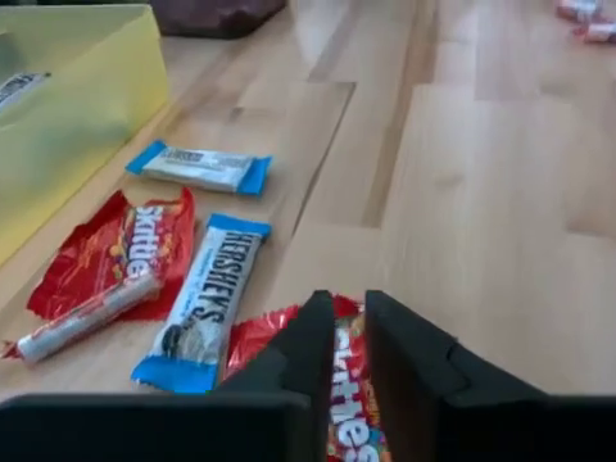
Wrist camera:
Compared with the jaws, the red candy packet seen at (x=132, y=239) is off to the left.
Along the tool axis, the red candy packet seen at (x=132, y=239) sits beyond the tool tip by 11 cm.
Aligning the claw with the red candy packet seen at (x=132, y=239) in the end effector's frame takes 10 cm left and 2 cm down.
